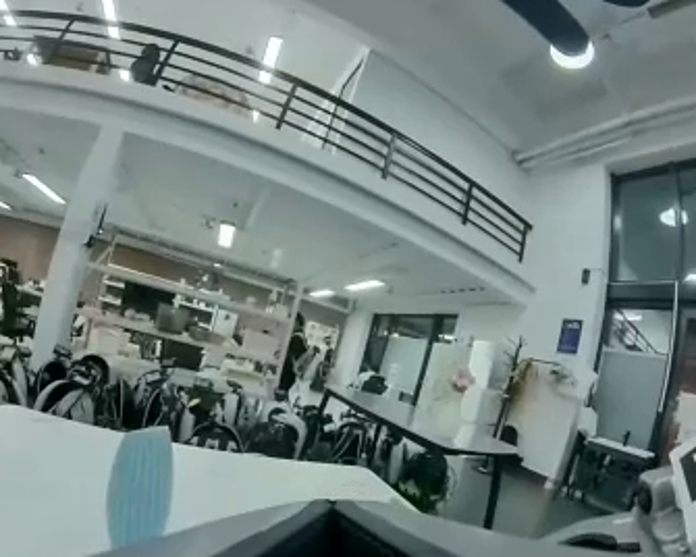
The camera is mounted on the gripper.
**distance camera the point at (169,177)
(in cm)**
325.6

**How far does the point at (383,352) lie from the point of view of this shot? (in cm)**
650.2

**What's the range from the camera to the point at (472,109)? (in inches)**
172.0

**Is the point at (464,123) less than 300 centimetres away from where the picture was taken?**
nope

